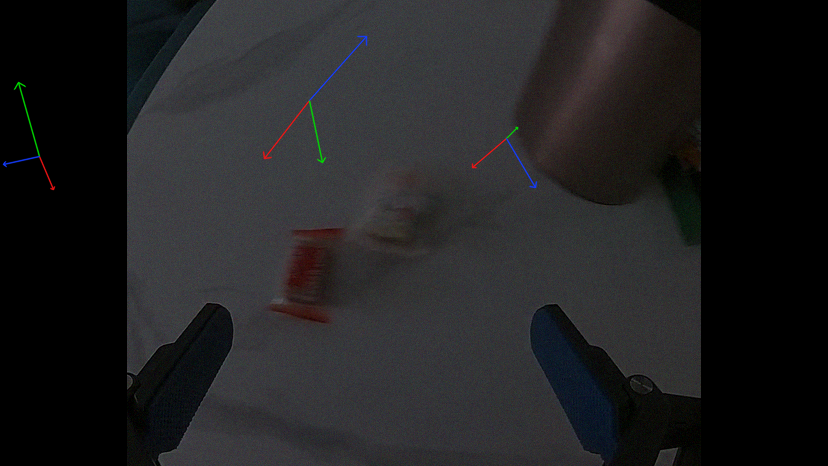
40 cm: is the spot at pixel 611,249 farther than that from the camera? no
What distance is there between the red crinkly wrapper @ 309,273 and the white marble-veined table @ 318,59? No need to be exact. The estimated distance from the white marble-veined table @ 318,59 to the red crinkly wrapper @ 309,273 is 23 cm.
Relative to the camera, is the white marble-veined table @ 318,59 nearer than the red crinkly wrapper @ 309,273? no
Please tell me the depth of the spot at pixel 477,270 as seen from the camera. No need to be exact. Measured from the camera, the spot at pixel 477,270 is 23 cm away.
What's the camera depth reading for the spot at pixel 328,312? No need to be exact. From where the picture was taken, the spot at pixel 328,312 is about 20 cm away.
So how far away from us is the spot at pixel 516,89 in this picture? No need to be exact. Relative to the camera, the spot at pixel 516,89 sits at a depth of 31 cm.
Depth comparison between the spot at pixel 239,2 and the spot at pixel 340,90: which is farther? Between the spot at pixel 340,90 and the spot at pixel 239,2, the one that lies farther from the camera is the spot at pixel 239,2.
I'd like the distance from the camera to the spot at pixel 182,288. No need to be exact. The spot at pixel 182,288 is at a depth of 20 cm.
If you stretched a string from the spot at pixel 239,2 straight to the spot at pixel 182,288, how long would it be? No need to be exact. The distance from the spot at pixel 239,2 to the spot at pixel 182,288 is 40 cm.
